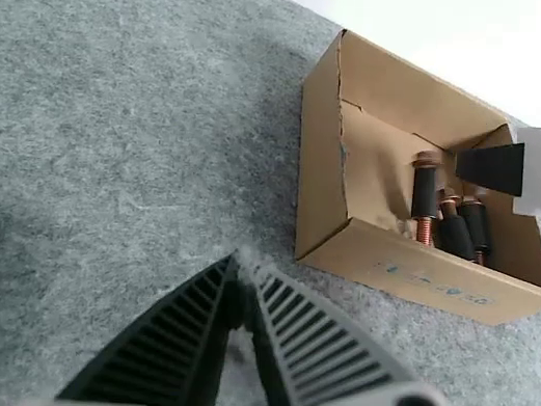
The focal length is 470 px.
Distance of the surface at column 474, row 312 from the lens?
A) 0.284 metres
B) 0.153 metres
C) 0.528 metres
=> A
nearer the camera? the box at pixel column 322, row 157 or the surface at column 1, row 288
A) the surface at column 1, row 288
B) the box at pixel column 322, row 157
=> A
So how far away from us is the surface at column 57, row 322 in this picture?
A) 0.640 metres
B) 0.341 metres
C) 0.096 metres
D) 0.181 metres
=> D
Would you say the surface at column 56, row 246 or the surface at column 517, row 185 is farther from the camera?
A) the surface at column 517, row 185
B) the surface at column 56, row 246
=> A
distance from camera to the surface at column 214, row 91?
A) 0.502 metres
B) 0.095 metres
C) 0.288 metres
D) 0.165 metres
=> C
